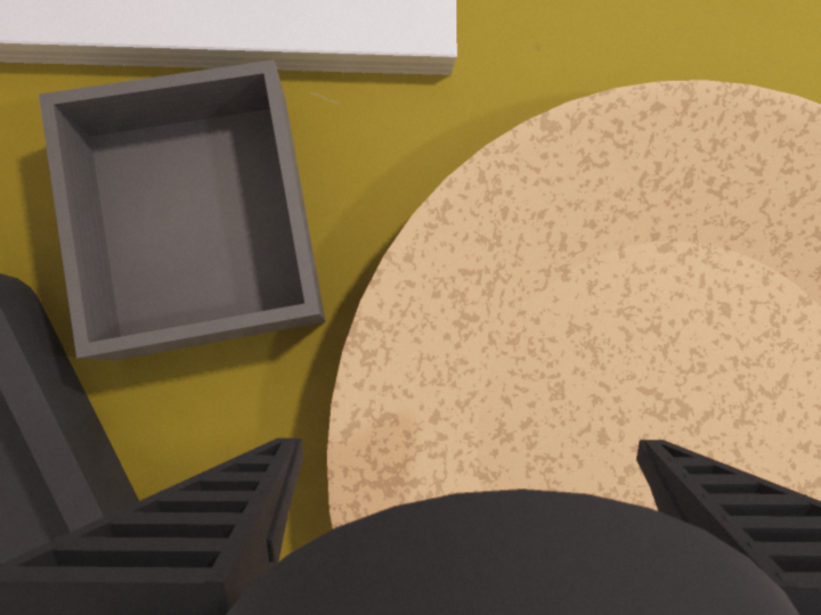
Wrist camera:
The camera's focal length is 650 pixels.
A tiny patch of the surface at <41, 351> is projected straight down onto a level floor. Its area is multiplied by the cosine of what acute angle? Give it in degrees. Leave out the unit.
90
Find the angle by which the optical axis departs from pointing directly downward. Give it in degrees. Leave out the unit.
7
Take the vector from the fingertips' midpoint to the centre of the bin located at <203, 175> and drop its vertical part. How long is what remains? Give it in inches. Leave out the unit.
3.6
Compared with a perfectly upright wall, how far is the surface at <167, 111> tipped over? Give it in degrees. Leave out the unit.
0
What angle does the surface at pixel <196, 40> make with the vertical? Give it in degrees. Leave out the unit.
89
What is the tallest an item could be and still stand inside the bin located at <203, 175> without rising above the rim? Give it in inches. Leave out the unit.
0.9
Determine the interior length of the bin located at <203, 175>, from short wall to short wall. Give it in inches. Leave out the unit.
2.5
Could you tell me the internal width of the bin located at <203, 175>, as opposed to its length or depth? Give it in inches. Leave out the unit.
2.2
